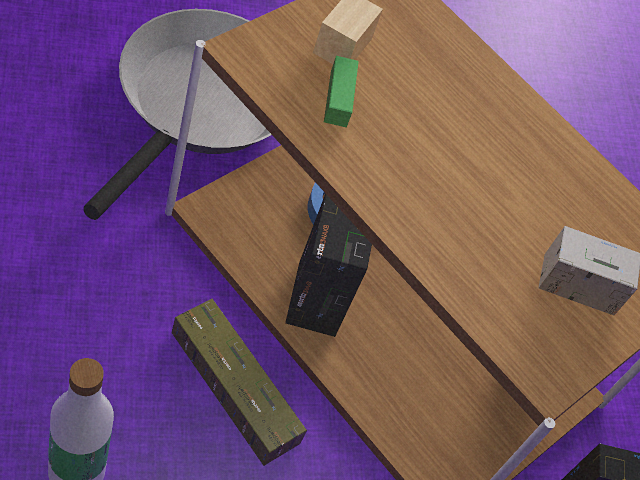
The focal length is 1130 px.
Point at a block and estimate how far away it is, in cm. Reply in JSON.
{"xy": [341, 91], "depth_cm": 112.8}
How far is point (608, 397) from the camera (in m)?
1.362
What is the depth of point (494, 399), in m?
1.339
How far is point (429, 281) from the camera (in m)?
1.055
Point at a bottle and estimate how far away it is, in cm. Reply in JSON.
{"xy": [80, 426], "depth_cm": 105.7}
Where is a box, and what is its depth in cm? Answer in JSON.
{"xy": [328, 272], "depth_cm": 123.1}
